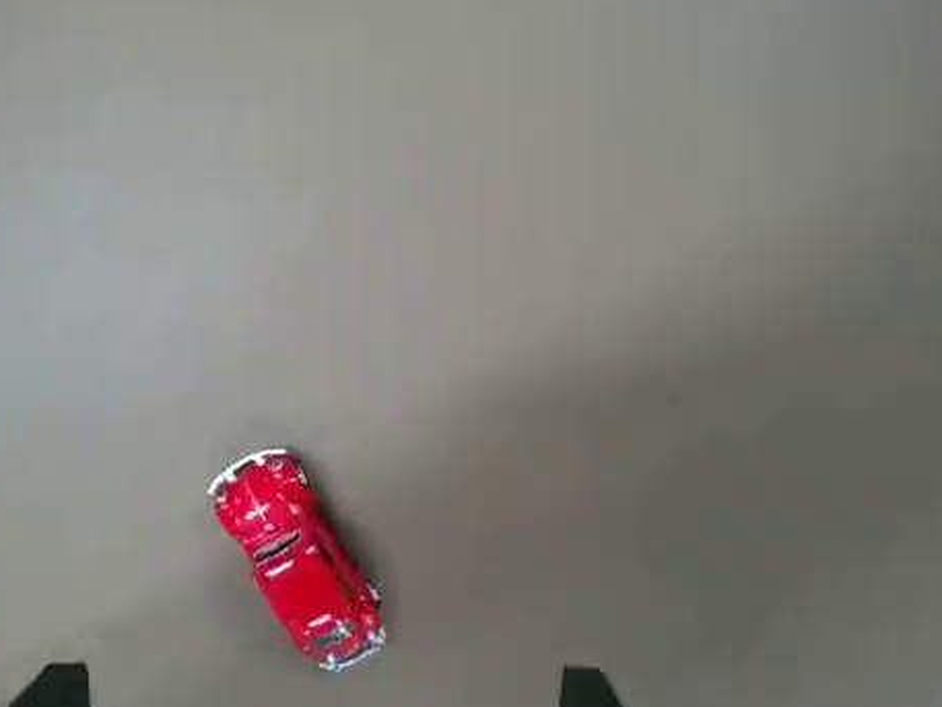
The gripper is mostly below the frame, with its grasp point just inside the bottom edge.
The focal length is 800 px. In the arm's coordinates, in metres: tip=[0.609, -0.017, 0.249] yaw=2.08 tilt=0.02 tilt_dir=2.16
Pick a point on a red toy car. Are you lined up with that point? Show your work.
Red toy car: pixel (320, 594)
Going straight down, the gripper lands at: (356, 457)
Offset right in the picture ≈ -0.017 m
Offset up in the picture ≈ -0.061 m
Picture right, in the arm's axes = (cos(yaw), sin(yaw)) = (cos(2.08), sin(2.08)) = (-0.487, 0.873)
Picture up, in the arm's axes = (-sin(yaw), cos(yaw)) = (-0.873, -0.487)
Move = offset right * picture right + offset up * picture up = -0.017 * (-0.487, 0.873) + (-0.061) * (-0.873, -0.487) = (0.062, 0.015) m
Goal = tip + move = (0.609, -0.017) + (0.062, 0.015) = (0.671, -0.002) m
Length of the move = sqrt(0.062^2 + 0.015^2) = 0.064 m
Lined up (within 0.02 m)? 0.064 >= 0.02, so no
